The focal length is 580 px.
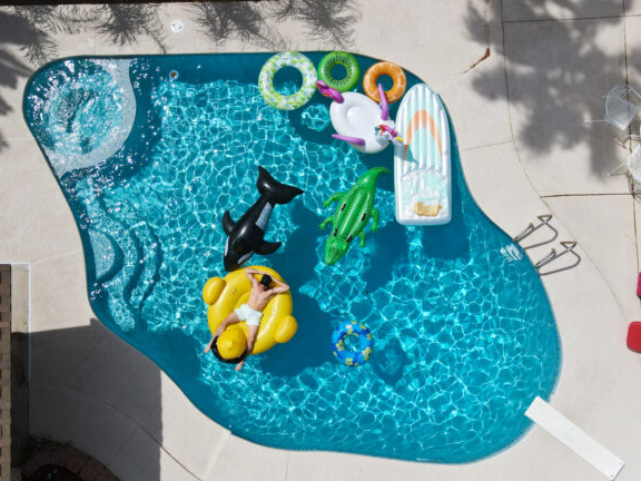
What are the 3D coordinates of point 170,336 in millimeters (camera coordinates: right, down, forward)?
(-2603, 1672, 10020)

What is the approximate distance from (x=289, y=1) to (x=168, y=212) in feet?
13.8

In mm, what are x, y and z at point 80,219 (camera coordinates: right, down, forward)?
(-4175, -359, 9999)

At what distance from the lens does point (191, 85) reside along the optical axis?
10.1 metres

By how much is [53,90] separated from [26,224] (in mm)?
2369

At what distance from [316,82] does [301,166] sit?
1436 millimetres

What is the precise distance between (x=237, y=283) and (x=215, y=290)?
37 cm

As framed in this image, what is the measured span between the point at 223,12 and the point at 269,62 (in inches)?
53.9

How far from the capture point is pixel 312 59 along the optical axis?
398 inches

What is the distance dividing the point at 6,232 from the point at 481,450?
8.95 meters

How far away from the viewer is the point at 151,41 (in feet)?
32.8

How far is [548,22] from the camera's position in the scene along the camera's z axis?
405 inches

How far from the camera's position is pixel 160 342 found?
10001mm

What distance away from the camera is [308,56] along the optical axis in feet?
33.1

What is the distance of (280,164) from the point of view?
10112mm

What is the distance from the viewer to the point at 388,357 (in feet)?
33.2

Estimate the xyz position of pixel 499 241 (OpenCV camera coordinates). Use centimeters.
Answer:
(311, 1, 1018)

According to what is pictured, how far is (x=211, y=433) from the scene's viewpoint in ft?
32.3
